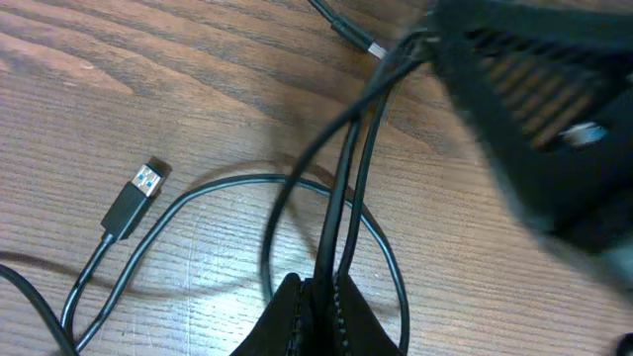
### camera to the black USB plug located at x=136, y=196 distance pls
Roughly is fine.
The black USB plug located at x=136, y=196 is at a depth of 17cm.

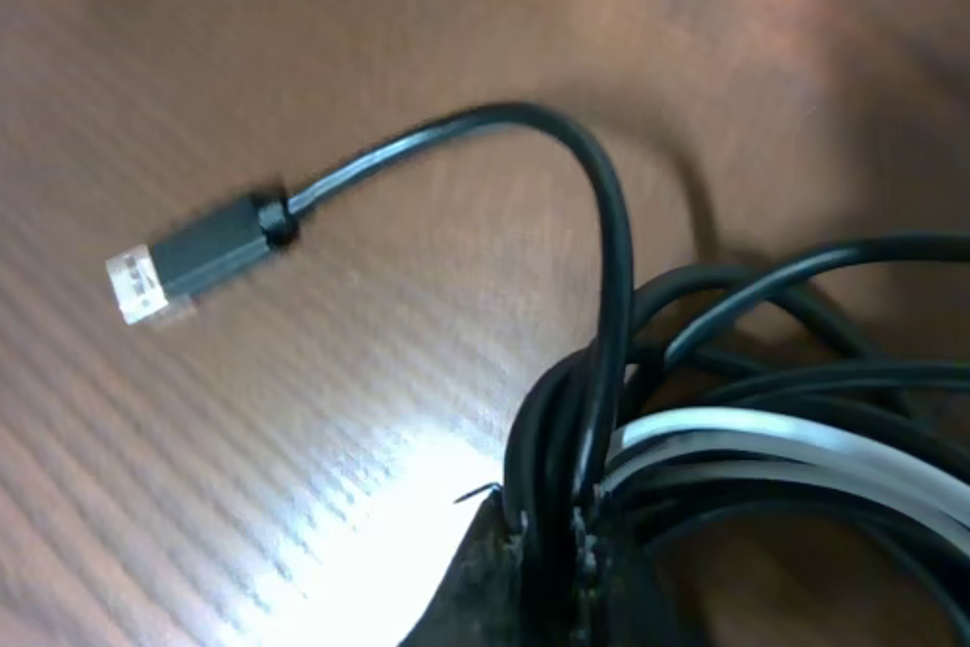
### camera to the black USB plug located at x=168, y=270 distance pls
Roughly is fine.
The black USB plug located at x=168, y=270 is at a depth of 14cm.

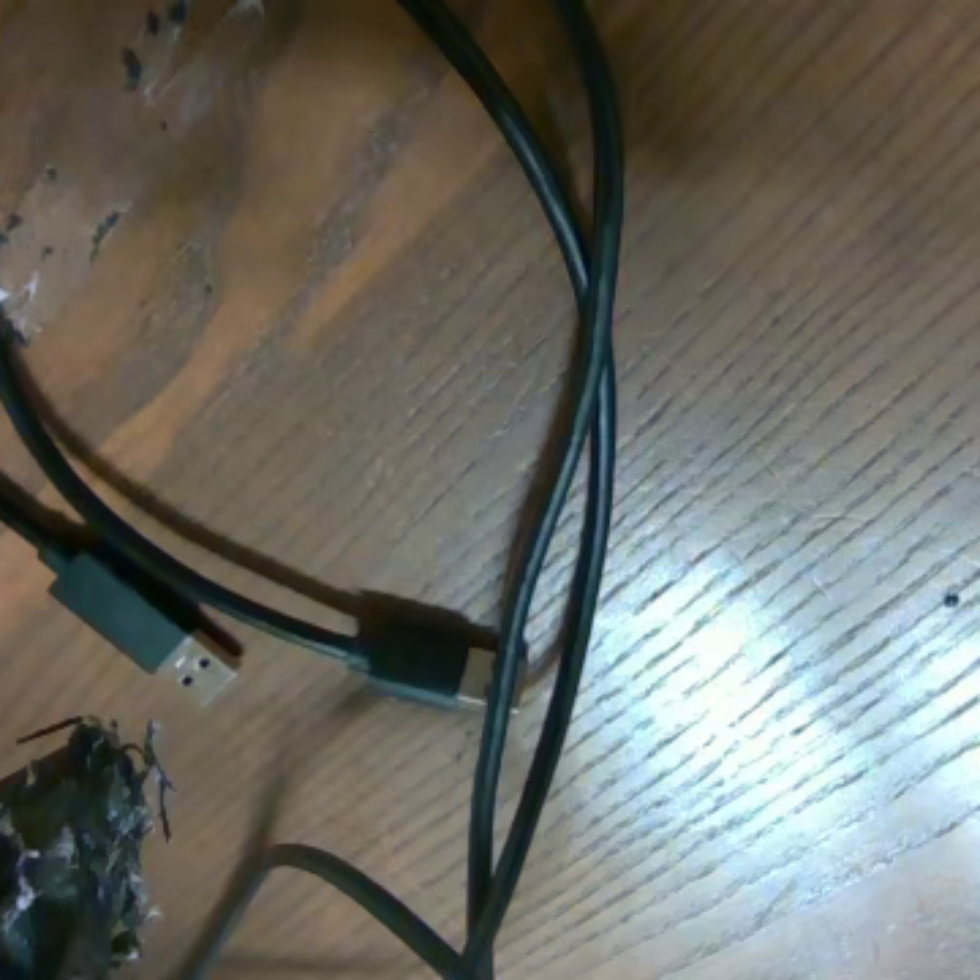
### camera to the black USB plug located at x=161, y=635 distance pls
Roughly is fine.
The black USB plug located at x=161, y=635 is at a depth of 18cm.

